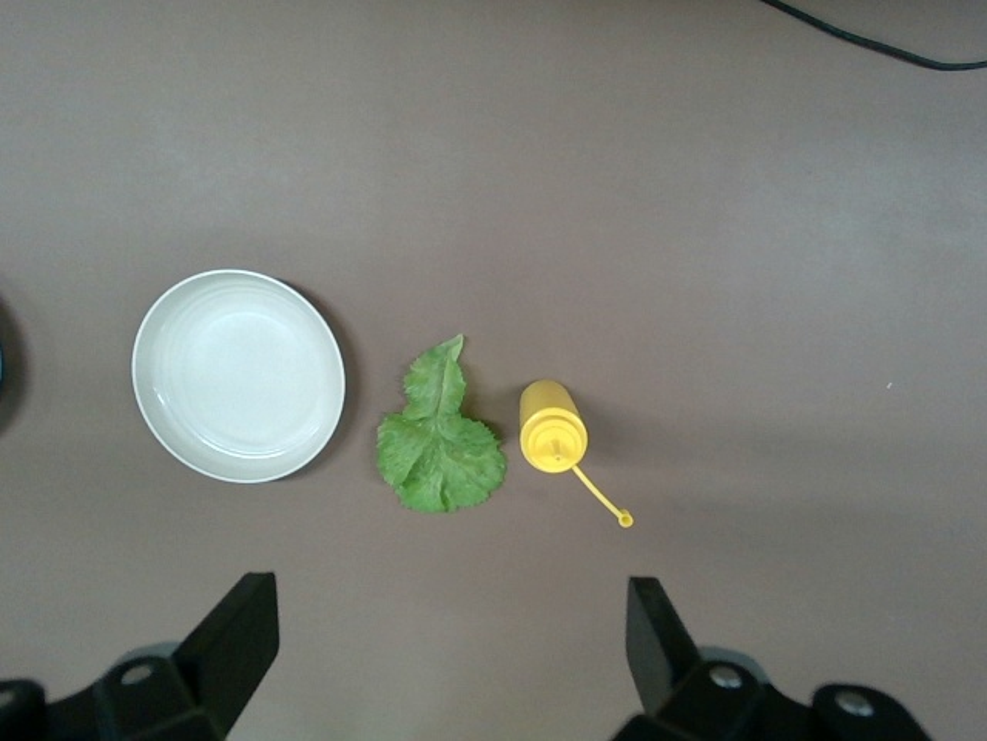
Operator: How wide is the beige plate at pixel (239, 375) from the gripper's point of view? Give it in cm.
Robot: 20.0
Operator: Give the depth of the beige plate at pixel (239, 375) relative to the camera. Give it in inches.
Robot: 22.2
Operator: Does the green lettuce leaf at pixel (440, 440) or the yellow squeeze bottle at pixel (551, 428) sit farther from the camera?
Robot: green lettuce leaf
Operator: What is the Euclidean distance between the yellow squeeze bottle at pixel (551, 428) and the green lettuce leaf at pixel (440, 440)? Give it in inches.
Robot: 6.7
